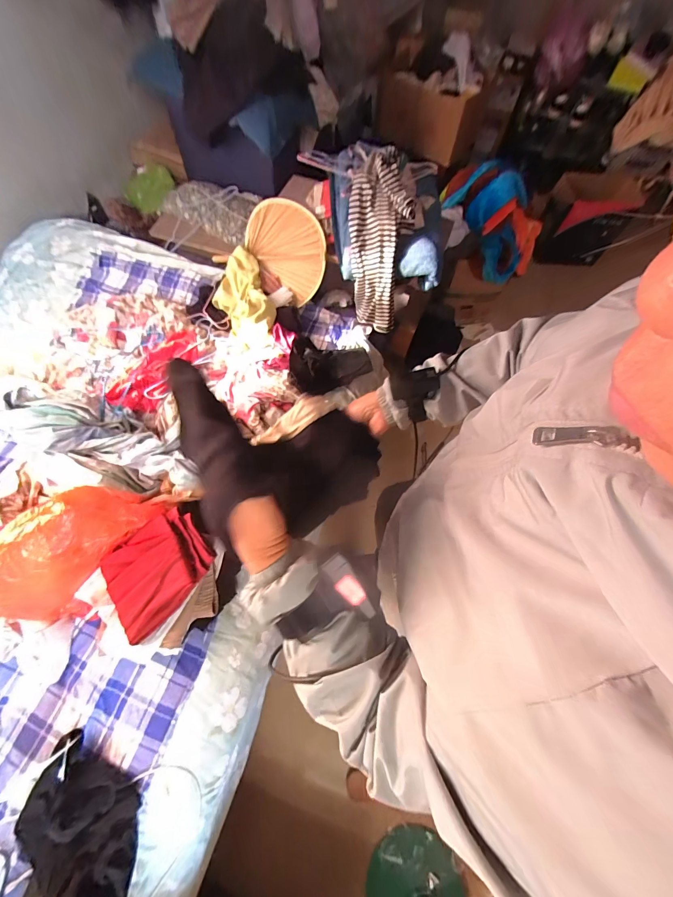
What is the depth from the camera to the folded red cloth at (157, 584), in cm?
75.4
